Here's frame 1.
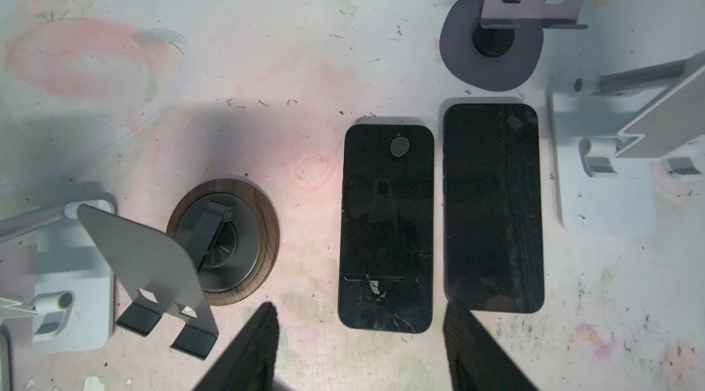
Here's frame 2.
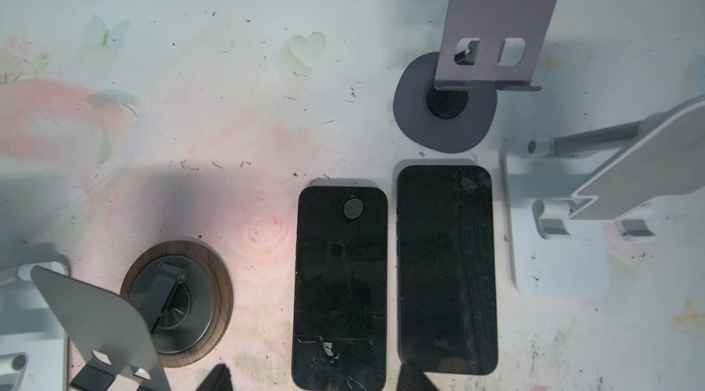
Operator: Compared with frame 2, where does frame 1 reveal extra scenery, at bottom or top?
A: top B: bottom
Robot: B
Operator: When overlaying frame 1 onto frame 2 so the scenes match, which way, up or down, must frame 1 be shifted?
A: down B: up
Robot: A
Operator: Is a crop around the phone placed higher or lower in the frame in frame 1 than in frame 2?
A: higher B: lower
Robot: A
